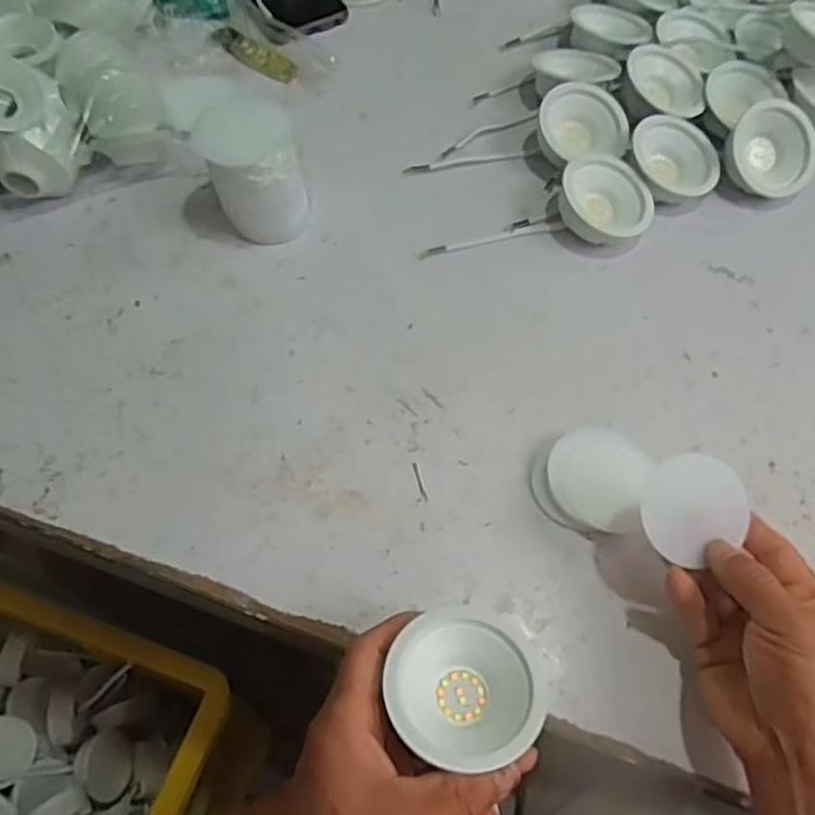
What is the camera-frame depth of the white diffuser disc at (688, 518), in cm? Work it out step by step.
Edge pixels: (695, 452), (695, 570)
Actual size across the view ≈ 6.1 cm
Size in the image = 570 − 452 = 118 px
Focal length ≈ 730 px
Distance from the camera = focal length × actual size / size in the image = 730 × 6.1 / 118 = 37.7 cm
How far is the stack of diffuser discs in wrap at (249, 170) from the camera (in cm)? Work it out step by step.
Edge pixels: (230, 97), (279, 244)
Actual size across the view ≈ 10.8 cm
Size in the image = √((279 − 230)² + (244 − 97)²) = 155 px
Distance from the camera = focal length × actual size / size in the image = 730 × 10.8 / 155 = 50.9 cm
